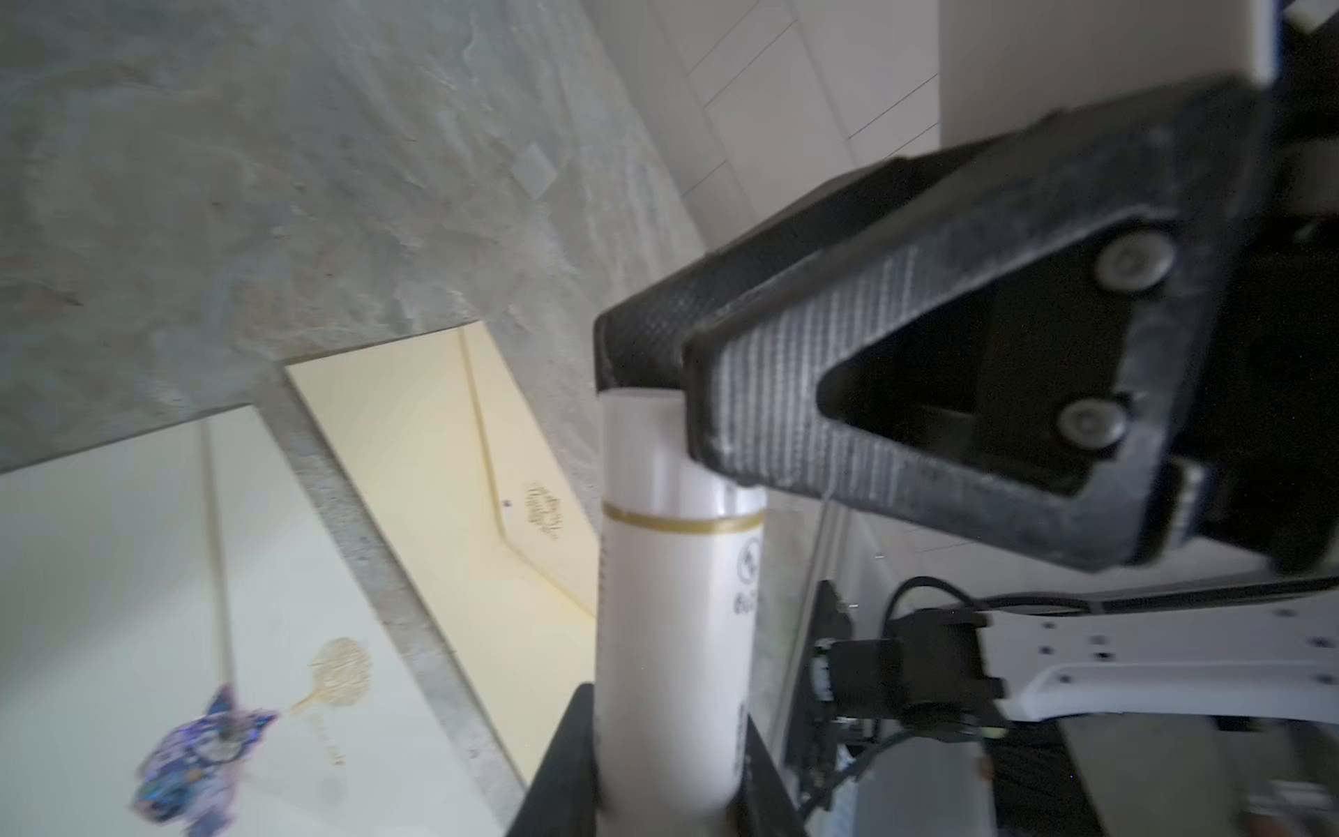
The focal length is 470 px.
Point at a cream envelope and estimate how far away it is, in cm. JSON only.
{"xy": [420, 411], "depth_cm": 24.3}
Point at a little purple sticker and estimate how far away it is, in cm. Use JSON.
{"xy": [188, 774], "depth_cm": 15.0}
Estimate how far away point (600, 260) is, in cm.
40.6
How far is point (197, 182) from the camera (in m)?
0.202
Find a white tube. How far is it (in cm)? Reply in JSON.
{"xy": [681, 538], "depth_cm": 6.2}
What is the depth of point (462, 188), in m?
0.312
